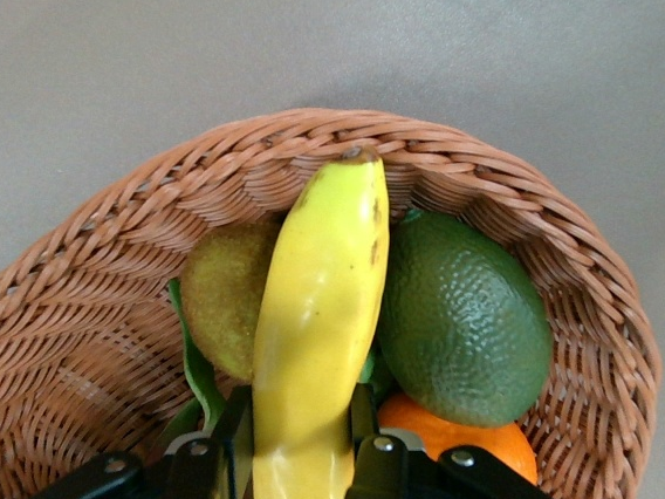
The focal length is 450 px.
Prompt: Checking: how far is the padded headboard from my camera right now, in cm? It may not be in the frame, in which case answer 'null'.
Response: null

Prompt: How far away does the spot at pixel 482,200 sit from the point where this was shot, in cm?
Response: 15.2 cm.

